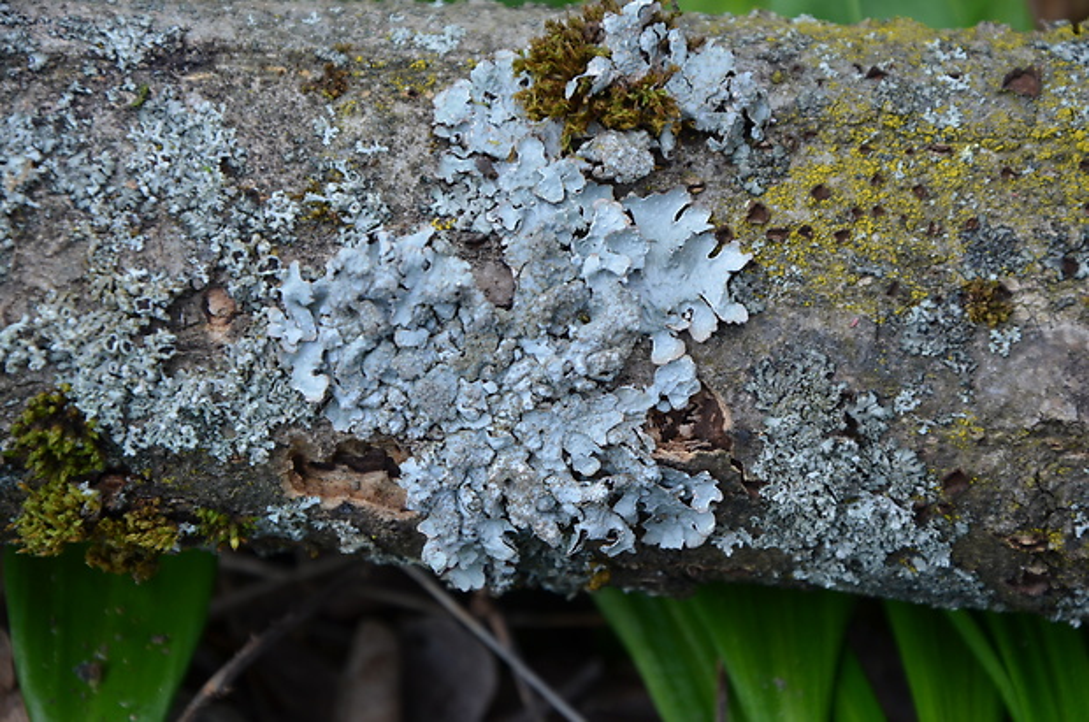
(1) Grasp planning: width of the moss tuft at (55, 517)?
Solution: Measured across, the moss tuft at (55, 517) comes to 1.4 centimeters.
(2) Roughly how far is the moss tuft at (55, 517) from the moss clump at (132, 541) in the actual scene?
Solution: Going straight from the moss tuft at (55, 517) to the moss clump at (132, 541) covers 1.2 centimeters.
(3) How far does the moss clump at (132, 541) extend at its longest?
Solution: At its longest, the moss clump at (132, 541) measures roughly 1.5 centimeters.
